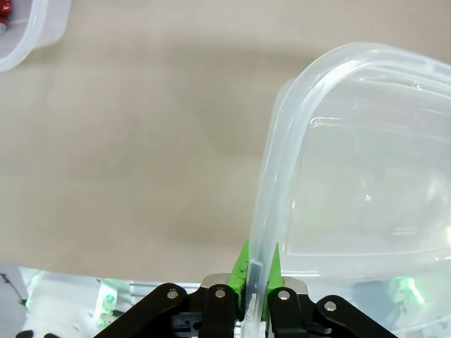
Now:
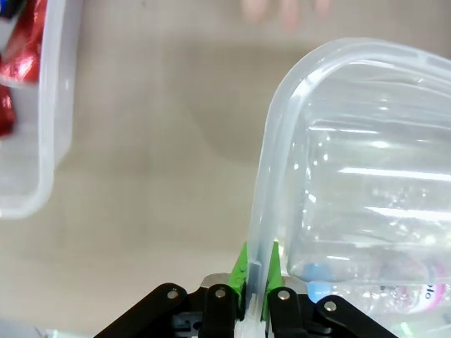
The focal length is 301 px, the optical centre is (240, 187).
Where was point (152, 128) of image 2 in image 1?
[151, 13]
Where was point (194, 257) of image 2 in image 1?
[187, 163]
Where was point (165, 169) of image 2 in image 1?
[161, 56]
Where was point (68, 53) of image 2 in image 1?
out of view
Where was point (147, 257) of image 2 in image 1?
[135, 163]
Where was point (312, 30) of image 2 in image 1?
out of view
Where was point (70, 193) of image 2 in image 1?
[56, 87]
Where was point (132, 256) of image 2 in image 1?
[117, 162]
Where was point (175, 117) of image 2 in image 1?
[176, 1]
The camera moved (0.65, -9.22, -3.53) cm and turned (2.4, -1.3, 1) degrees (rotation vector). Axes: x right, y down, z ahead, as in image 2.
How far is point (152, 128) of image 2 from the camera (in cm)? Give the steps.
In image 1: (151, 13)
Lens distortion: too large to triangulate
Depth ≈ 28.1 cm
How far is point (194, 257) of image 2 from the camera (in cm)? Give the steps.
In image 1: (187, 163)
Lens distortion: small
With the camera's turn undone = (187, 163) rotated by (-2.4, 1.3, -1) degrees = (194, 177)
Shift in y = 177 - 257 = -80 px
Pixels from centre = 177 - 187 = -10 px
Depth = (focal length · move down - pixels from centre · move ahead) / shift = (301 · (-9.22) - (-10) · (-3.53)) / (-80) = (-2775.22 - 35.3) / (-80) = -2810.52 / (-80) = 35.1 cm
